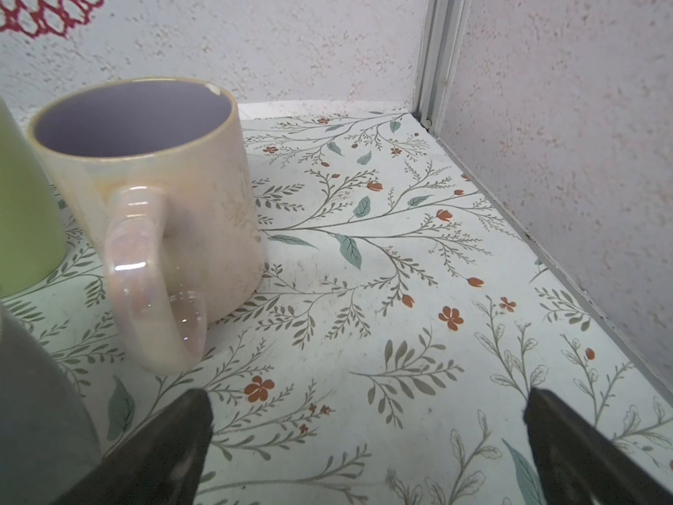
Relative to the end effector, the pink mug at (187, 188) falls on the left.
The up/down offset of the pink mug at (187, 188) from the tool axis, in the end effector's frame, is 1.4 inches up.
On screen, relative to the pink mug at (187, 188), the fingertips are lower.
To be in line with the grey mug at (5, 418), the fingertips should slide 4.0 inches left.
